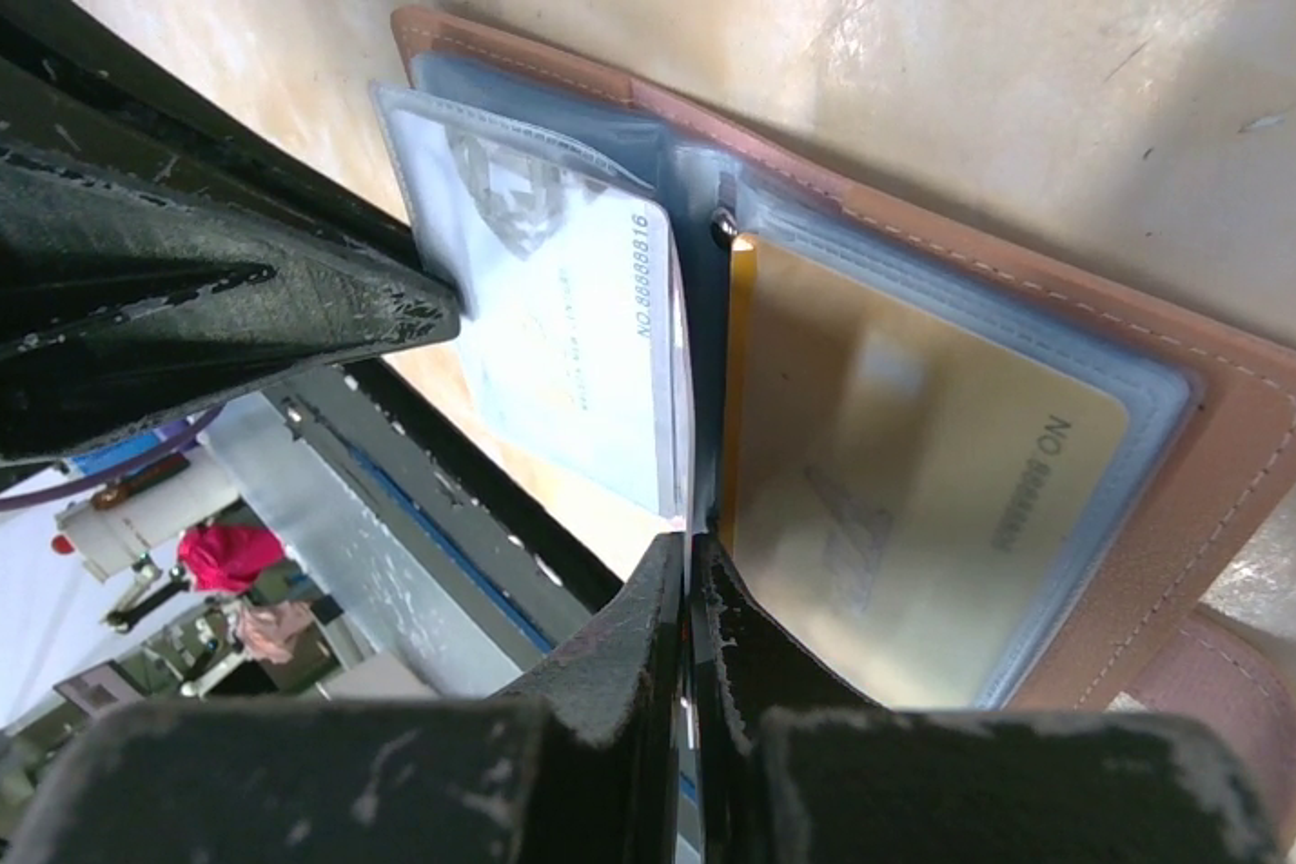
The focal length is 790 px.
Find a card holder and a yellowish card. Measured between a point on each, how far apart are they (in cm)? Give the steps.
Card holder: at (1231, 403), depth ≈ 8.4 cm
Yellowish card: at (921, 449), depth ≈ 10.7 cm
Offset in the image plane ≈ 2.8 cm
Depth offset = 10.7 − 8.4 = 2.3 cm
Distance = √(offset in the image plane² + depth offset²) = √(2.8² + 2.3²) = 3.6 cm
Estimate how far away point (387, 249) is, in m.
0.151
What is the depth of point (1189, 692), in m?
0.107
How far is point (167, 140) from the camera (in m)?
0.123
